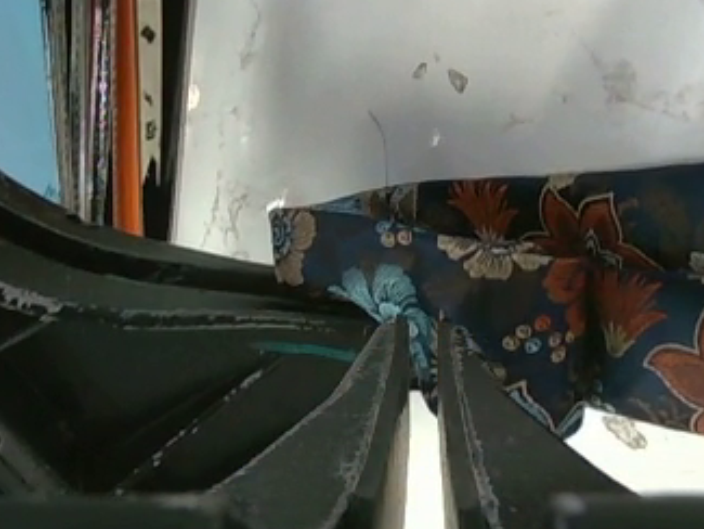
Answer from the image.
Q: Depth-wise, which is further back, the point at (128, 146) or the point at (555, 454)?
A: the point at (128, 146)
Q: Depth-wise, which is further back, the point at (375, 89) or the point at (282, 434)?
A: the point at (375, 89)
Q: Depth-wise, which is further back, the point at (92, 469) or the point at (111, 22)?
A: the point at (111, 22)
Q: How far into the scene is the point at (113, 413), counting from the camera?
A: about 182 millimetres
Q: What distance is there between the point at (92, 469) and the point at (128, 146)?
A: about 129 millimetres
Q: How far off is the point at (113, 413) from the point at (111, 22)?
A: about 120 millimetres
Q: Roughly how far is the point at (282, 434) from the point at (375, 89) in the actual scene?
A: about 126 millimetres
